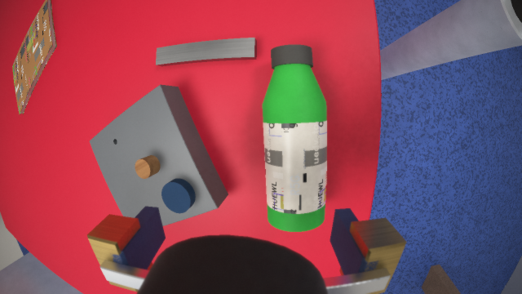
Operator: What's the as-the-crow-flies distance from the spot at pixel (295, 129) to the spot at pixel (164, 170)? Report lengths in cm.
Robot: 11 centimeters.
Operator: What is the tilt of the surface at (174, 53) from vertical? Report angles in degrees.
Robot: 90°.
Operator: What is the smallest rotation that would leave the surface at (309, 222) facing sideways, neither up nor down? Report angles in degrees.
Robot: 65°.
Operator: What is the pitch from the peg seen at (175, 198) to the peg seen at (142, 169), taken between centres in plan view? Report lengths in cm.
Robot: 4 centimeters.
